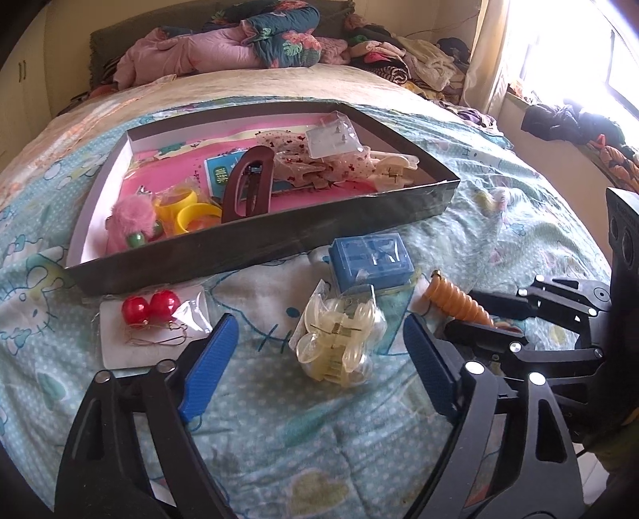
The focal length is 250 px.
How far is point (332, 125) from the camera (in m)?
0.201
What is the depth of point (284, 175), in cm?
17.5
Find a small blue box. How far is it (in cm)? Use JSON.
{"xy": [376, 260], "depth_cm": 13.0}
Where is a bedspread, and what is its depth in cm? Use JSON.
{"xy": [289, 446], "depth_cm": 8.4}
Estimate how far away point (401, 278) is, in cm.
13.1
